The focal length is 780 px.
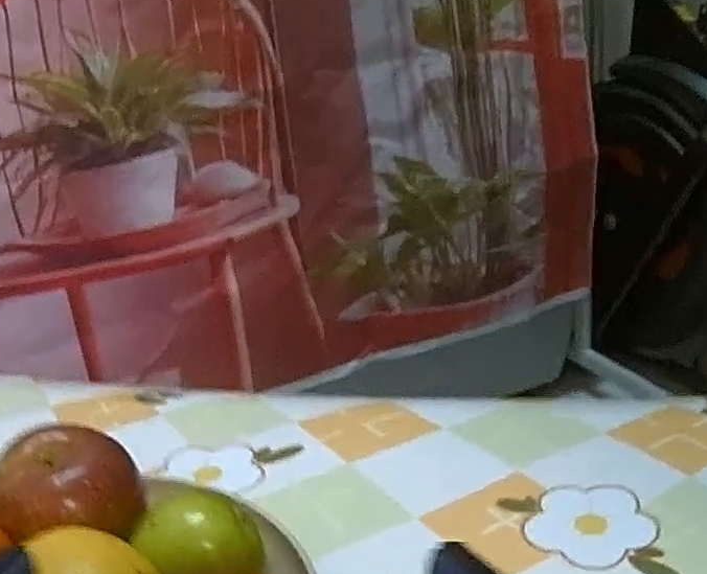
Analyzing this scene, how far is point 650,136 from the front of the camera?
1.164 metres

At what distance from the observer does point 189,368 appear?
3.233 ft

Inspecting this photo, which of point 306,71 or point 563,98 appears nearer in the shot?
point 306,71

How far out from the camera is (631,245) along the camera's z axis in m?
1.258

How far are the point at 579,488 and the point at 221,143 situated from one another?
708 mm

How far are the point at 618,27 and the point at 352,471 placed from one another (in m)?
1.102

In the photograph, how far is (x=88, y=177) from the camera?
0.864 metres

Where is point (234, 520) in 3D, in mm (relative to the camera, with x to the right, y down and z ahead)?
(-40, 81, 260)

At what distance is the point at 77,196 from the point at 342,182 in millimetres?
343

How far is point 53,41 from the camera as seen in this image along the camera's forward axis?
802mm

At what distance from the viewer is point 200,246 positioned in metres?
0.950

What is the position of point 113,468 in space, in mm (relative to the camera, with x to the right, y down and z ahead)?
(-88, 67, 274)

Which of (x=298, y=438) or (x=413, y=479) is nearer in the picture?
(x=413, y=479)

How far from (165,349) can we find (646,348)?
825 mm

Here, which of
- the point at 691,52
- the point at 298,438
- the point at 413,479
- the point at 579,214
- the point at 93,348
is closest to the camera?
the point at 413,479

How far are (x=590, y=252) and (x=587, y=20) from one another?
38.0cm

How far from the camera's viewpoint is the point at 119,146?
2.860 ft

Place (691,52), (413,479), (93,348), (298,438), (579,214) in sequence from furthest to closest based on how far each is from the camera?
(579,214), (691,52), (93,348), (298,438), (413,479)

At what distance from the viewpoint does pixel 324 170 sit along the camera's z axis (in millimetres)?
1005

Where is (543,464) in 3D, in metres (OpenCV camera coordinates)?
(0.089, 0.079, 0.345)

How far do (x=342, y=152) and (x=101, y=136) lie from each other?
31.2 cm

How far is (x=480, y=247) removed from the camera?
114.8cm

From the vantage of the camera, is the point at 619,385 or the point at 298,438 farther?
the point at 619,385
